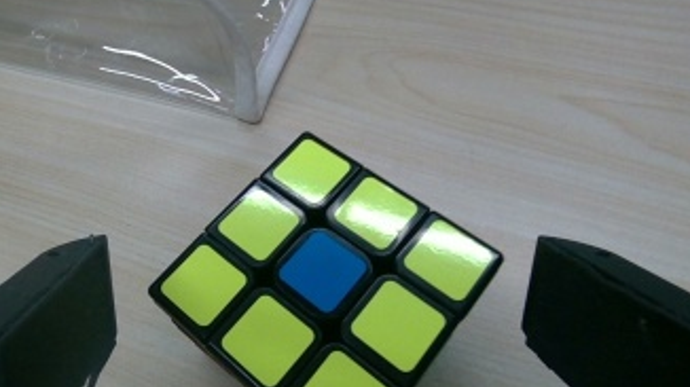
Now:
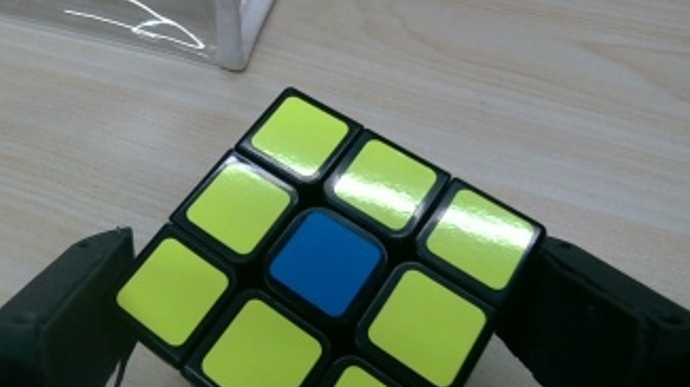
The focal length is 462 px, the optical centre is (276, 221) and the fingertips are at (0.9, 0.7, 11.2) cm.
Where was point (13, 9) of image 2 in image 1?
[58, 67]
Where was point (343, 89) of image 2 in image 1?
[347, 139]
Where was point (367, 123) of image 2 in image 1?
[365, 164]
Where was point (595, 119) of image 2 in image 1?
[574, 166]
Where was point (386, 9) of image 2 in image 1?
[387, 66]
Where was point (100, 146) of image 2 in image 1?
[133, 189]
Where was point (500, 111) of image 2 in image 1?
[487, 158]
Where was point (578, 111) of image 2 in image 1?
[559, 158]
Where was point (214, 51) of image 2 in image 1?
[233, 105]
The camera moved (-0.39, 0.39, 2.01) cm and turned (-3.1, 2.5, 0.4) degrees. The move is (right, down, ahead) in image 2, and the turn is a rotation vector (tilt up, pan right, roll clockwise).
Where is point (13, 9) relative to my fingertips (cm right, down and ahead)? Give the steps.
In image 1: (58, 67)
Lens distortion: small
Without the rotation = (58, 67) rotated by (3.1, -2.5, -0.4) degrees = (27, 37)
Parallax in y = 37 - 9 = 28 px
Pixels from centre = 37 - 221 = -184 px
Depth = (focal length * move down - pixels from centre * move ahead) / parallax = (462 * 0.39 - (-184) * 2.01) / 28 = (180.18 - (-369.84)) / 28 = 550.02 / 28 = 19.6 cm
Right of the camera: about -11.3 cm
Down from the camera: about -9.1 cm
Offset = (right, down, depth) - fingertips = (-11.3, -9.1, 19.6) - (0.9, 0.7, 11.2) = (-12.2, -9.8, 8.4) cm
Between the fingers? no
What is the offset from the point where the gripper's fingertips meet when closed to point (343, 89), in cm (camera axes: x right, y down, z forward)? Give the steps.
In image 1: (347, 139)
Lens distortion: small
Without the rotation = (347, 139) rotated by (3.1, -2.5, -0.4) degrees = (326, 113)
Parallax in y = 113 - 89 = 24 px
Pixels from centre = 113 - 221 = -108 px
Depth = (focal length * move down - pixels from centre * move ahead) / parallax = (462 * 0.39 - (-108) * 2.01) / 24 = (180.18 - (-217.08)) / 24 = 397.26 / 24 = 16.6 cm
Right of the camera = (x - centre x) * depth / focal length = (343 - 276) * 16.6 / 462 = 2.4 cm
Down from the camera = (y - centre y) * depth / focal length = (89 - 221) * 16.6 / 462 = -4.7 cm
Offset = (right, down, depth) - fingertips = (2.4, -4.7, 16.6) - (0.9, 0.7, 11.2) = (1.5, -5.4, 5.4) cm
Between the fingers? no
